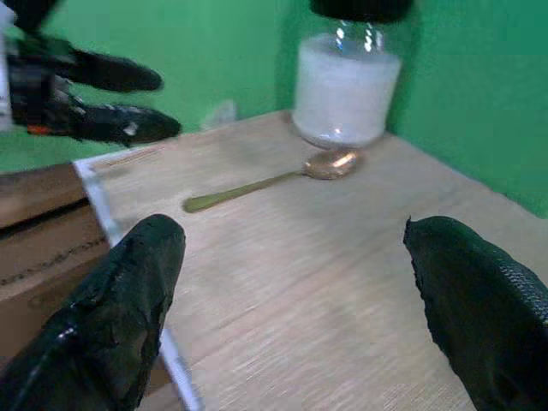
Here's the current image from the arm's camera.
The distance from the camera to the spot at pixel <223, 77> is 397 mm.
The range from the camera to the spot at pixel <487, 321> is 67 mm.
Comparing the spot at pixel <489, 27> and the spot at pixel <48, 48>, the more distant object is the spot at pixel <489, 27>.
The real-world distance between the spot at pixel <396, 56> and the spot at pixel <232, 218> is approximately 239 mm.
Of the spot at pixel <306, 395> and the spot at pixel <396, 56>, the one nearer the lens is the spot at pixel <306, 395>.
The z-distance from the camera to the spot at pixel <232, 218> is 322 mm.
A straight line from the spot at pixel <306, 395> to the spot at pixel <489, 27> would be 337 mm long.
